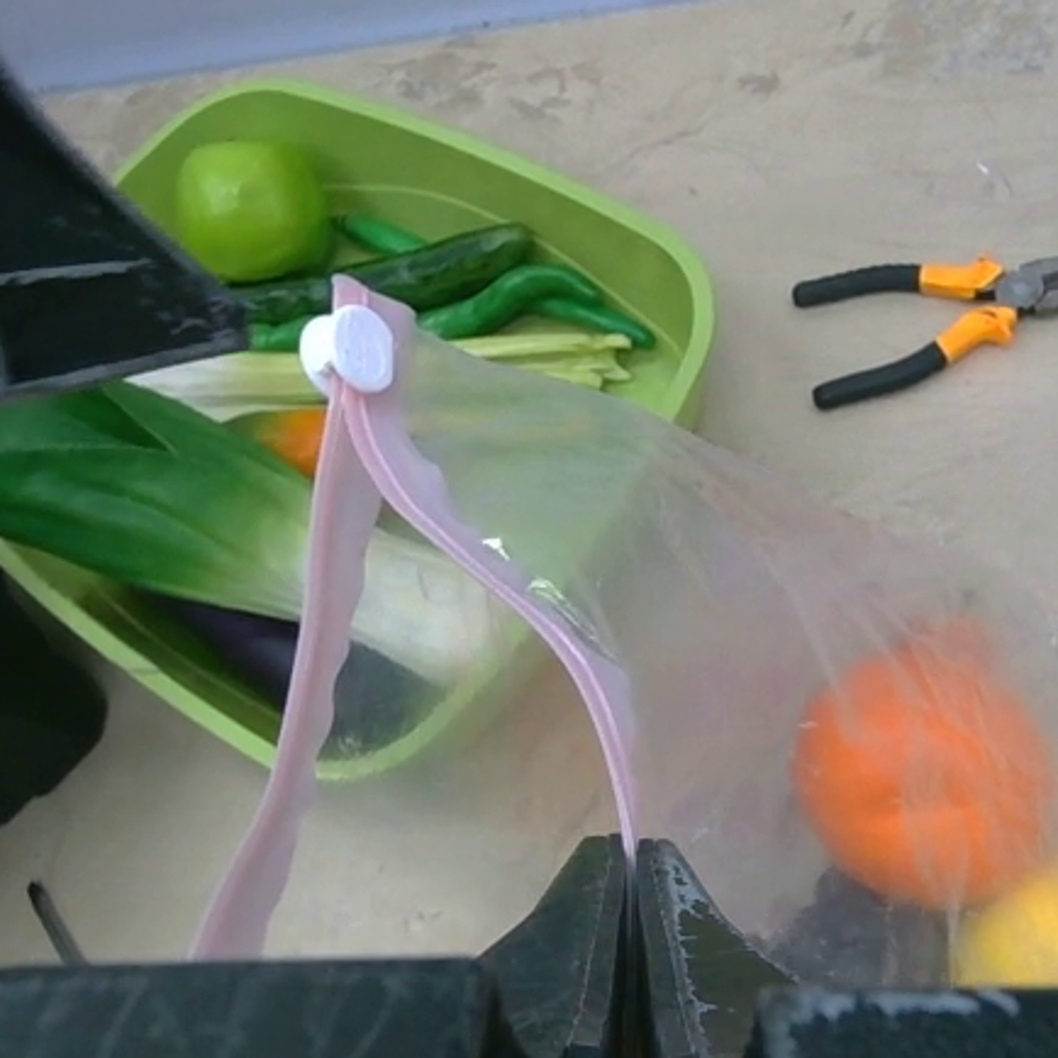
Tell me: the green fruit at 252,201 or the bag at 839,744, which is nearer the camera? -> the bag
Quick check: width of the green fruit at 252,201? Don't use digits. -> eight centimetres
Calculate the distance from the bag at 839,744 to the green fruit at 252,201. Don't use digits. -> forty-two centimetres
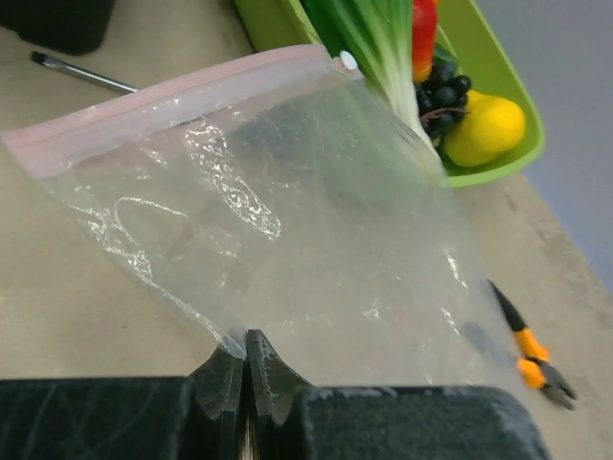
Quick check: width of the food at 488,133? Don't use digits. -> five centimetres
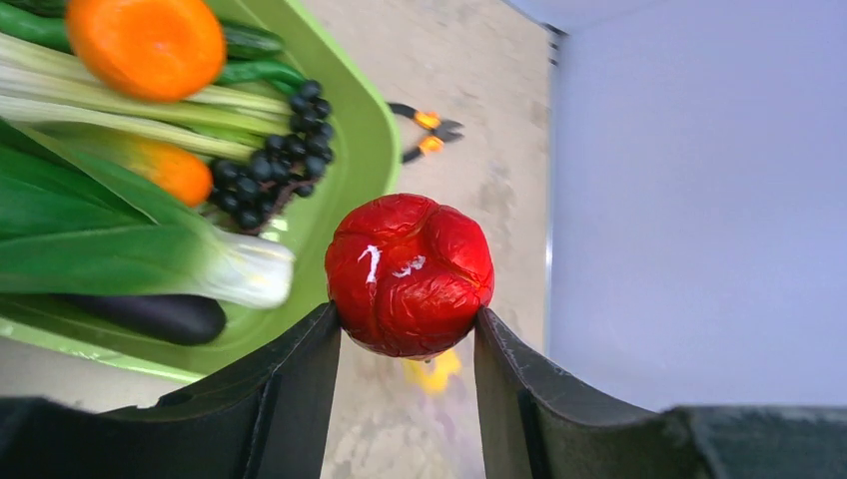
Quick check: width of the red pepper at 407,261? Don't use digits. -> five centimetres
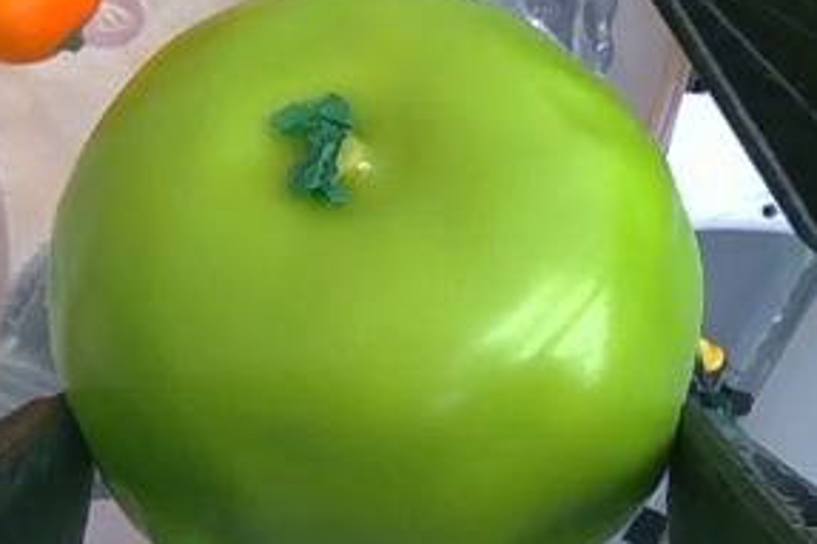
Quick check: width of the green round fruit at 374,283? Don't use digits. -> seven centimetres
